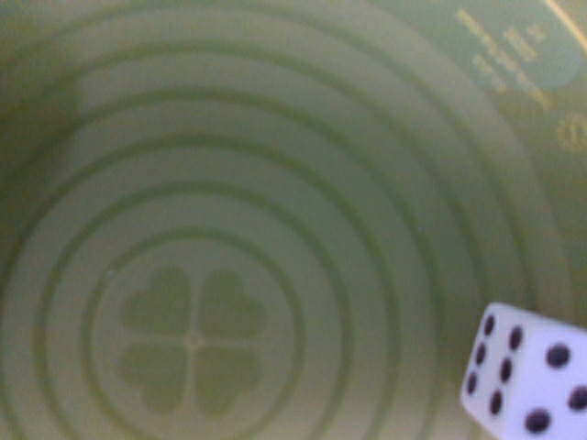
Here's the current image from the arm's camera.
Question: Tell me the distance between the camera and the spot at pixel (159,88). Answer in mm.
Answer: 84 millimetres

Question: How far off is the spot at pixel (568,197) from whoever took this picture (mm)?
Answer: 84 millimetres

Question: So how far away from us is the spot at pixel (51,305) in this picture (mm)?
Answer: 84 millimetres

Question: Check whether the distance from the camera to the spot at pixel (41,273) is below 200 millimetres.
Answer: yes

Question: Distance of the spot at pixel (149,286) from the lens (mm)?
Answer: 84 millimetres

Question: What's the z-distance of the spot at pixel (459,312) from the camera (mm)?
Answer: 84 millimetres

